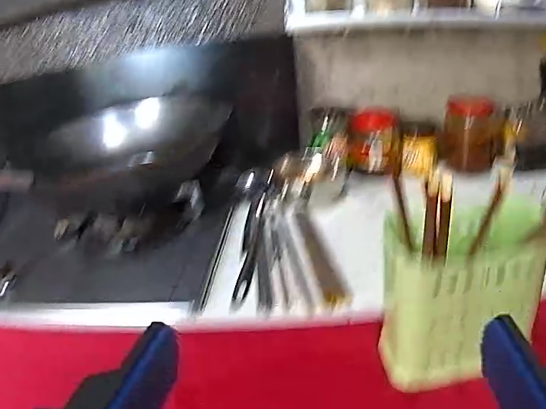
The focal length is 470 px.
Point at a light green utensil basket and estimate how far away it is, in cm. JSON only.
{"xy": [437, 305], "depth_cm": 36.2}
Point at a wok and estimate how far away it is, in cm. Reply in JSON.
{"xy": [174, 129], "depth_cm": 76.3}
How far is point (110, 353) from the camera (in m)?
0.449
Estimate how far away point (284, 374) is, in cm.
42.4
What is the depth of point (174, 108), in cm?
77.8
